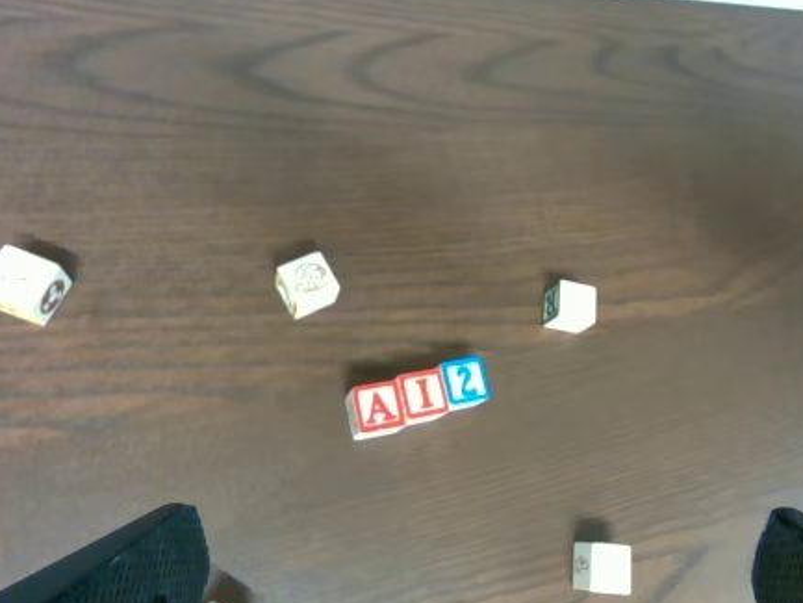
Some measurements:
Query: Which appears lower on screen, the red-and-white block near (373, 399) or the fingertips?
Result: the fingertips
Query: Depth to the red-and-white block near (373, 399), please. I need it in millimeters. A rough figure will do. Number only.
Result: 376
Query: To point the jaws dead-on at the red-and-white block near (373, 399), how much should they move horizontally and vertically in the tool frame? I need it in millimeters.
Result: 64 left / 135 down
